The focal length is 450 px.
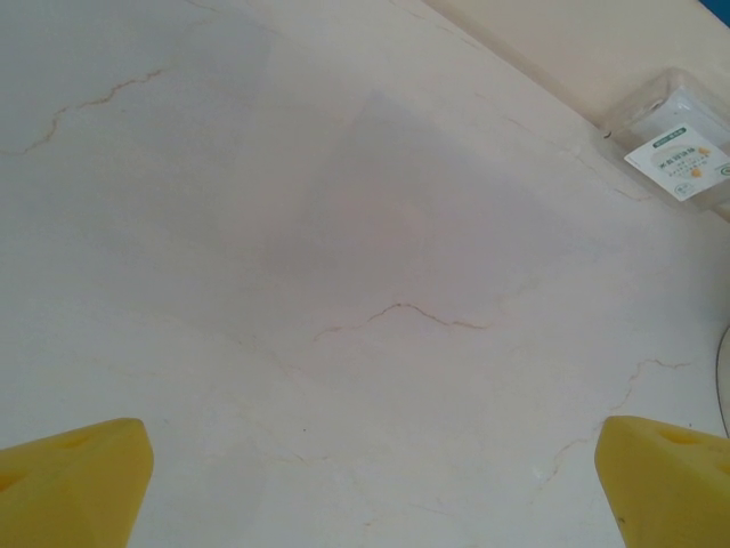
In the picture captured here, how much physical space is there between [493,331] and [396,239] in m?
0.096

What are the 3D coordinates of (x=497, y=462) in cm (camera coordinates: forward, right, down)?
(28.7, 8.5, 12.2)

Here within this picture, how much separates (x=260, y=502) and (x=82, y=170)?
197 mm

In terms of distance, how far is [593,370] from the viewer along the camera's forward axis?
13.78 inches

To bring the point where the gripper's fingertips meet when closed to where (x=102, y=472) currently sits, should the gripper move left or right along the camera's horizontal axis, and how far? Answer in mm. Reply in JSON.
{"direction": "left", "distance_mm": 48}

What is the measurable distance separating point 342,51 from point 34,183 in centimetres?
23.1

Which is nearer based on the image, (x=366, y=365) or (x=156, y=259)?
(x=156, y=259)

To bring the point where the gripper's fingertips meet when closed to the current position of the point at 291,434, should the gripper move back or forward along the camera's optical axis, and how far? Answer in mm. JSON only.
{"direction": "forward", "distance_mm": 146}

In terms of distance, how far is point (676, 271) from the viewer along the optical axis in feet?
1.455

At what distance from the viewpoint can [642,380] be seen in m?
0.370

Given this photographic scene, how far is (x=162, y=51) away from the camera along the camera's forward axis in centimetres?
28.2

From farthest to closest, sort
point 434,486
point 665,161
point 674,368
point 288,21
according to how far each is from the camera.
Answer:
1. point 665,161
2. point 674,368
3. point 288,21
4. point 434,486

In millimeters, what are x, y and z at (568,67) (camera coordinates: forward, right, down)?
(433, 197, -200)

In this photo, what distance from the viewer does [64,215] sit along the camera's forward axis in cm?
22.7

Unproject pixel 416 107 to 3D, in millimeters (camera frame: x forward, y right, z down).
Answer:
(362, 41, -134)

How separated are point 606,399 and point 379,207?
0.230 meters

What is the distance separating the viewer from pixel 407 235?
0.316 meters

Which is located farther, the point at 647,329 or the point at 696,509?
the point at 647,329

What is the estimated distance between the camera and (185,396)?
0.224m

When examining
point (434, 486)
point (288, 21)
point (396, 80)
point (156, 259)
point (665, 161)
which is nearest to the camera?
point (156, 259)

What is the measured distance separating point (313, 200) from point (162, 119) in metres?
0.102

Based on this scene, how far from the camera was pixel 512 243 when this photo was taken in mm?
358

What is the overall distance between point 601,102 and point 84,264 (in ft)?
1.563

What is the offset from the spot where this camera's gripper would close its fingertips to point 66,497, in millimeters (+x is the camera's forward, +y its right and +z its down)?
(-23, -49, 0)

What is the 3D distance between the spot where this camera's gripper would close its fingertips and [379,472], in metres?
0.177

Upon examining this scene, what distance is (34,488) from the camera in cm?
6.4

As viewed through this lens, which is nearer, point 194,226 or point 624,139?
point 194,226
